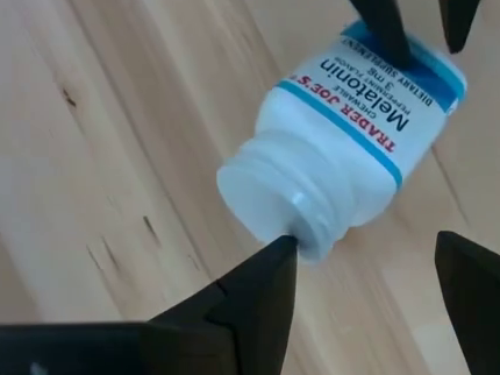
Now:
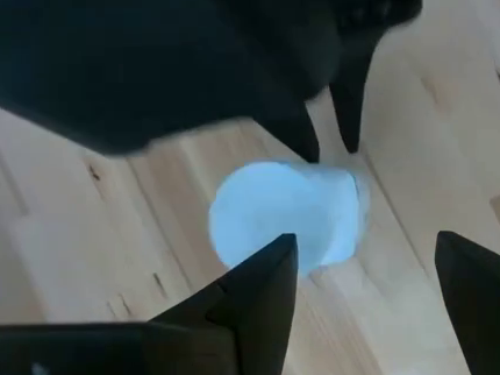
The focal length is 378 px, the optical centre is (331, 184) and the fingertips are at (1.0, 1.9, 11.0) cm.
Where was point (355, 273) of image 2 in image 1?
[386, 222]
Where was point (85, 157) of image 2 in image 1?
[57, 77]
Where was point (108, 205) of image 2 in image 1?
[87, 135]
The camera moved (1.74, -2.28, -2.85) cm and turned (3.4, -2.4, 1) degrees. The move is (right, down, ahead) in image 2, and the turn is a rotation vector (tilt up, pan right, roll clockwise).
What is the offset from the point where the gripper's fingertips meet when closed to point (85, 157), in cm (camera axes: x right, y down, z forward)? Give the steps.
Match in image 1: (57, 77)
Lens distortion: small
With the camera's turn undone = (57, 77) rotated by (-3.4, 2.4, -1) degrees = (83, 108)
Shift in y = 108 - 157 = -49 px
Pixels from centre = 108 - 184 = -76 px
Depth = (focal length * move down - pixels from centre * move ahead) / shift = (378 * (-2.28) - (-76) * (-2.85)) / (-49) = (-861.84 - 216.6) / (-49) = -1078.44 / (-49) = 22.0 cm
Right of the camera ≈ -14.5 cm
Down from the camera ≈ -1.6 cm
Offset = (right, down, depth) - fingertips = (-14.5, -1.6, 22.0) - (1.0, 1.9, 11.0) = (-15.5, -3.5, 11.0) cm
Between the fingers? no
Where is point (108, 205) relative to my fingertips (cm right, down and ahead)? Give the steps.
Match in image 1: (87, 135)
Lens distortion: small
With the camera's turn undone = (87, 135) rotated by (-3.4, 2.4, -1) degrees = (110, 163)
Shift in y = 163 - 205 = -42 px
Pixels from centre = 163 - 184 = -21 px
Depth = (focal length * move down - pixels from centre * move ahead) / shift = (378 * (-2.28) - (-21) * (-2.85)) / (-42) = (-861.84 - 59.85) / (-42) = -921.69 / (-42) = 21.9 cm
Right of the camera = (x - centre x) * depth / focal length = (108 - 331) * 21.9 / 378 = -12.9 cm
Down from the camera = (y - centre y) * depth / focal length = (205 - 184) * 21.9 / 378 = 1.2 cm
Offset = (right, down, depth) - fingertips = (-12.9, 1.2, 21.9) - (1.0, 1.9, 11.0) = (-13.9, -0.7, 10.9) cm
Between the fingers? no
